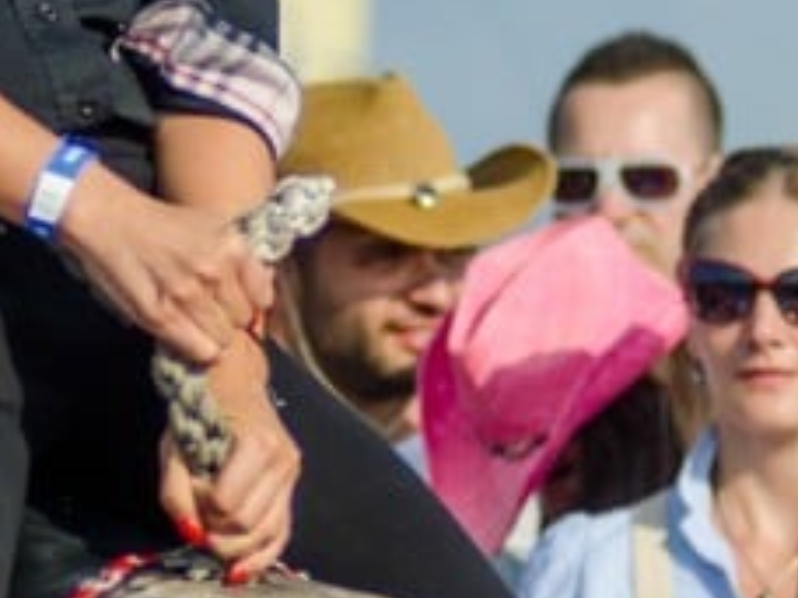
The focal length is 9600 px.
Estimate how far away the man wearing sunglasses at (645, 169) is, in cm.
1488.3
